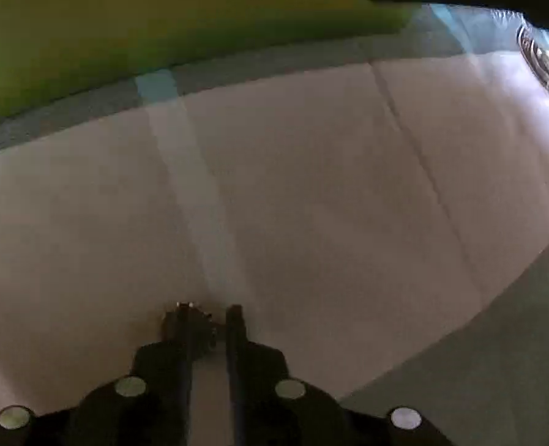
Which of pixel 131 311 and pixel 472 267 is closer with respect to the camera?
pixel 131 311

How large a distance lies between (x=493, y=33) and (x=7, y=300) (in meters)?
0.364

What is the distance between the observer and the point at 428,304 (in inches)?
6.00

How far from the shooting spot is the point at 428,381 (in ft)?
0.467

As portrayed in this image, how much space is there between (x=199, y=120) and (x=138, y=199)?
4.0cm

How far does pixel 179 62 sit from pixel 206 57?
0.013m

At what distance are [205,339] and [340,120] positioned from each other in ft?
0.357

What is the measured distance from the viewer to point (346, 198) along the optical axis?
15.4cm

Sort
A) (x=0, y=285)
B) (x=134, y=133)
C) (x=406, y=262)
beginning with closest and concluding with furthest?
(x=0, y=285) → (x=134, y=133) → (x=406, y=262)

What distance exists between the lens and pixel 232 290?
13.0cm

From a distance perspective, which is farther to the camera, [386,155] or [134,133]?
[386,155]

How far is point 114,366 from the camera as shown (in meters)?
0.110

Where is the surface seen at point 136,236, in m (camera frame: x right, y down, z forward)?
(-0.048, 0.005, 0.125)

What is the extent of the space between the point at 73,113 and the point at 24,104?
0.070ft

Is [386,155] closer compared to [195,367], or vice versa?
[195,367]

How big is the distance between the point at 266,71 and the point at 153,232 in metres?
0.088

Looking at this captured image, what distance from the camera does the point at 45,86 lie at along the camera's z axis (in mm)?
117

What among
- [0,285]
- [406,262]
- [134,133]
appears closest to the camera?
[0,285]

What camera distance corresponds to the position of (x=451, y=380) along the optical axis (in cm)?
14.6

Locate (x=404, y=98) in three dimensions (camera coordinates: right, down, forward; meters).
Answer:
(0.070, -0.064, 0.182)

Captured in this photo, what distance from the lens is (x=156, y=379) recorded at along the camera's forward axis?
8.0cm

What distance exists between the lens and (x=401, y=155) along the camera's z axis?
0.557ft

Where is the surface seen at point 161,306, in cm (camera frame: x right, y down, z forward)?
(-3.7, 2.8, 12.1)
